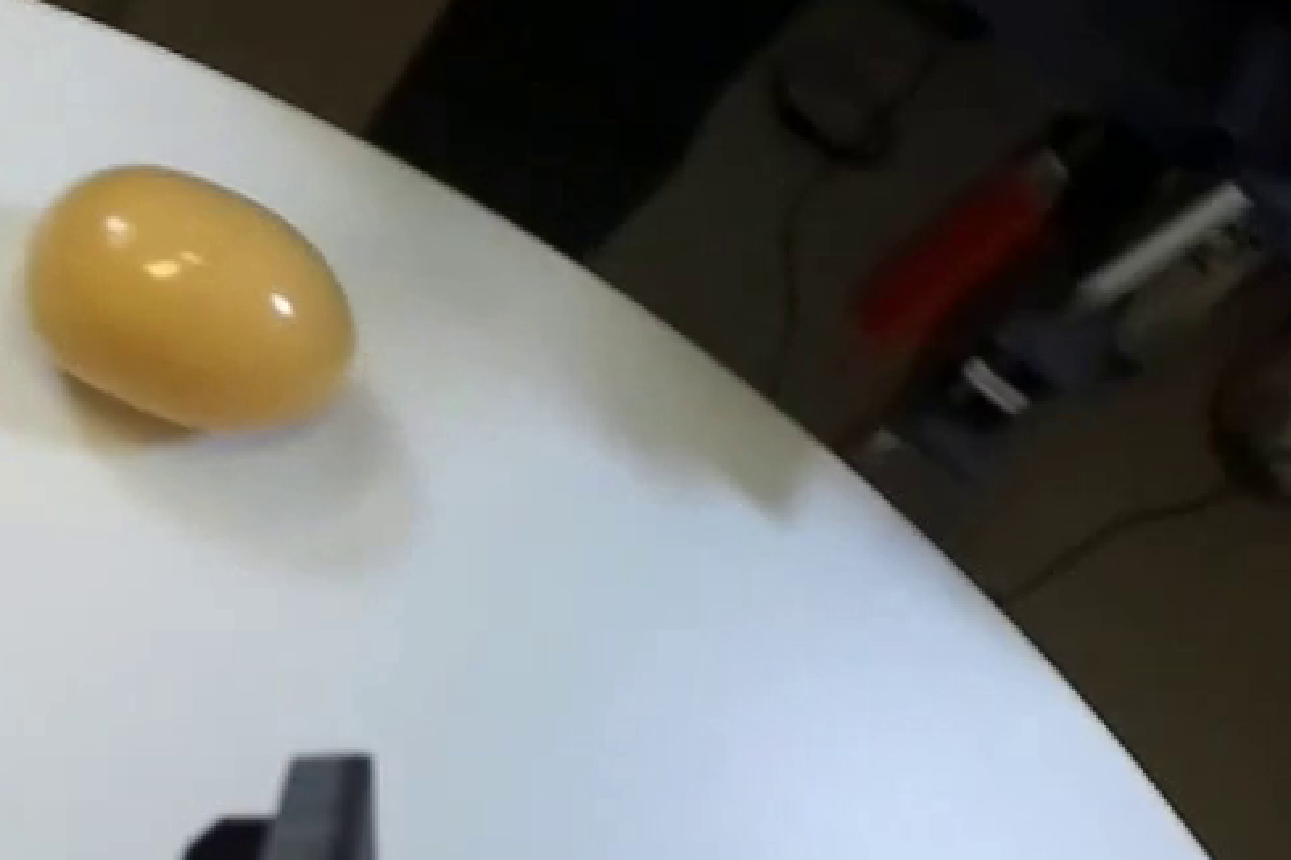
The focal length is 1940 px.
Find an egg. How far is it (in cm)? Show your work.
Location: (183, 296)
Edge pixels: (31, 236), (346, 367)
Apparent size = sqrt((346 - 31)^2 + (367 - 236)^2) = 341 px
Actual size: about 6.1 cm
Depth = focal length * actual size / apparent size = 1940 * 6.1 / 341 = 34.7 cm
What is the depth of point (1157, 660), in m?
1.378
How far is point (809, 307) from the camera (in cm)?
133.8
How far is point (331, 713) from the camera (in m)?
0.374
